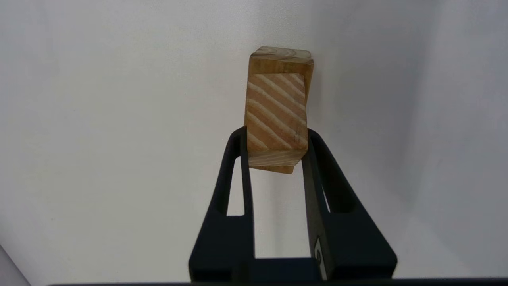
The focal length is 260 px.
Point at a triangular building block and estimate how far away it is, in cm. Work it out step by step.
Location: (277, 115)
Endpoints: (245, 124), (306, 121)
Span in the image = √((306 − 245)² + (124 − 121)²) = 61 px
Real span ≈ 2.6 cm
Depth = focal length × real span / span in the image = 260 × 2.6 / 61 = 11.1 cm
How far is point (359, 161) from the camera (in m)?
0.18
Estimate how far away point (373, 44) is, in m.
0.14
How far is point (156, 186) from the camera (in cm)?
22.6
